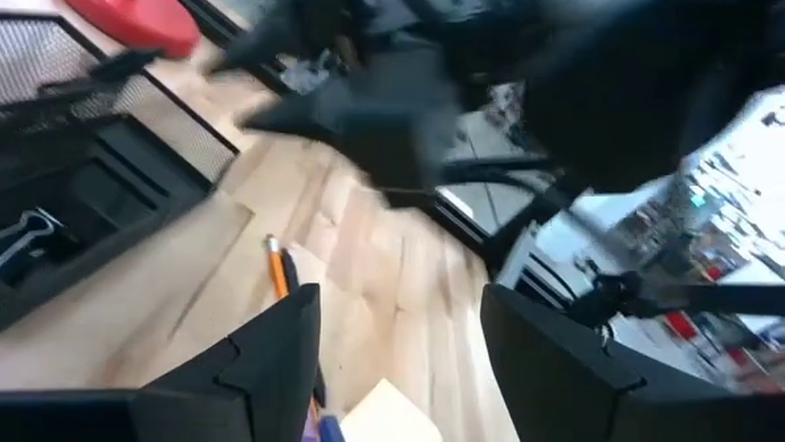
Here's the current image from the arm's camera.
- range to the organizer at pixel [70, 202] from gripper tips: 27 cm
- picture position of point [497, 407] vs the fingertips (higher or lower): lower
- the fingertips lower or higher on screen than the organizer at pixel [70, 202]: lower
